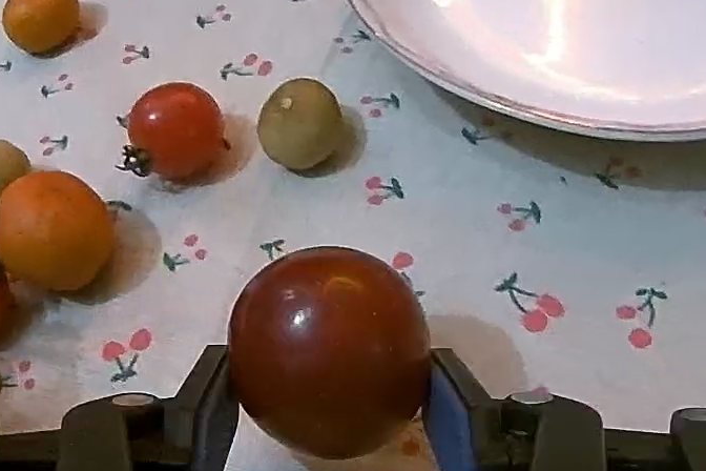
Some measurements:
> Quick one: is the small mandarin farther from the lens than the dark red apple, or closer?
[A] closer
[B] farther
[B]
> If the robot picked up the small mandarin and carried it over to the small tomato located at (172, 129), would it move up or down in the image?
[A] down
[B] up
[A]
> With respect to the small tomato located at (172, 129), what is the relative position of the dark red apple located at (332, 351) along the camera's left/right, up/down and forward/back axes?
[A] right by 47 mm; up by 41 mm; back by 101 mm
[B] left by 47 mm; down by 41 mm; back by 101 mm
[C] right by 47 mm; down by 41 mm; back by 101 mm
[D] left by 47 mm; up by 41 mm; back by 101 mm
[C]
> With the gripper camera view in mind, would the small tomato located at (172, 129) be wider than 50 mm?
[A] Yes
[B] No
[B]
